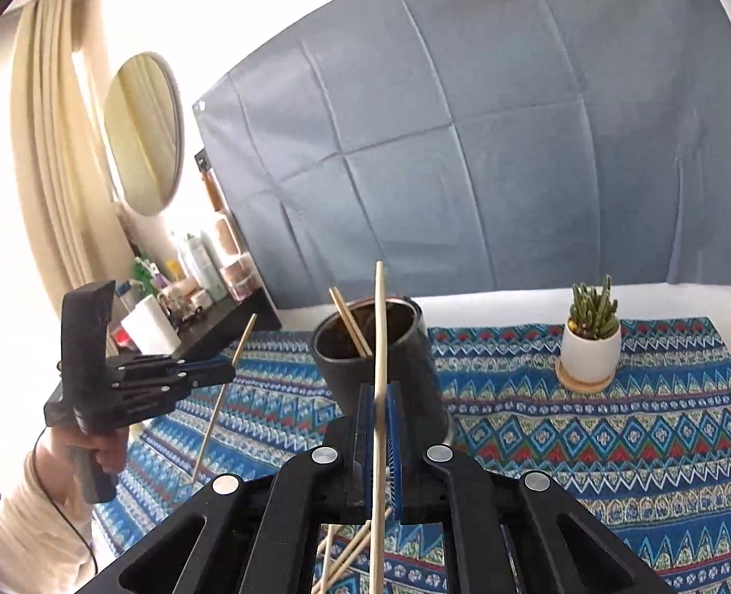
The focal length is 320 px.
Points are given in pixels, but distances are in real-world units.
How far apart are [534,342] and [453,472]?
1.314 feet

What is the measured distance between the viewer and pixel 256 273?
82.9cm

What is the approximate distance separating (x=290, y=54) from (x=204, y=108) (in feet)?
0.961

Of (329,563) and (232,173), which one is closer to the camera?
(329,563)

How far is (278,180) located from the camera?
2.084ft

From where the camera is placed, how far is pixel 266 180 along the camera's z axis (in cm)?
64.7

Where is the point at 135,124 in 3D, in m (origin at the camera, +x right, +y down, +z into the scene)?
(-0.759, -0.580, 0.731)

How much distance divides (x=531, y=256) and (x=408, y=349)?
1.155 feet

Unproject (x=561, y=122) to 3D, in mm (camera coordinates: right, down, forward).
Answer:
(280, -258, 346)

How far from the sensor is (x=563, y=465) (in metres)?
0.237

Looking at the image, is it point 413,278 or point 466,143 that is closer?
point 466,143

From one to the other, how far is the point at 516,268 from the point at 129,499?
0.783 m

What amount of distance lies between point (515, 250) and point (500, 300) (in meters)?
0.104

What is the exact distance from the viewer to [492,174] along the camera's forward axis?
0.442 metres

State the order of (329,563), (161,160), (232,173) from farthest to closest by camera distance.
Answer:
(161,160), (232,173), (329,563)

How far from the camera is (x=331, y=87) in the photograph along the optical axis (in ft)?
1.563

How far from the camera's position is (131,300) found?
0.916m

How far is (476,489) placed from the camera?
61 millimetres

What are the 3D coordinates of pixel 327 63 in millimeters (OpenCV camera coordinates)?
(-68, -414, 451)

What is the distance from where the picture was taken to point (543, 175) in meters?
0.402

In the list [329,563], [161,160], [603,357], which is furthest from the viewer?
[161,160]

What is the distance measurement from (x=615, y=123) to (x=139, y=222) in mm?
1421

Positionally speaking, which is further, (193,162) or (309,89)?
(193,162)
